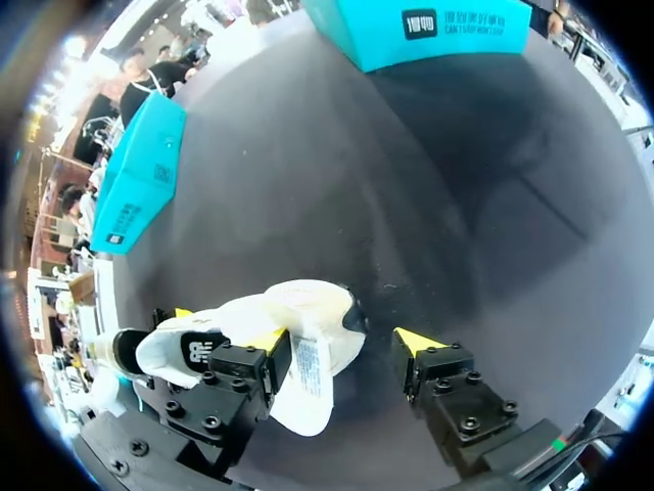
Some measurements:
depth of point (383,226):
20.9 cm
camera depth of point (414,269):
19.6 cm
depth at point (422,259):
19.5 cm
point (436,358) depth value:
7.0 cm
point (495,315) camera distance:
16.7 cm
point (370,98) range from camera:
23.0 cm
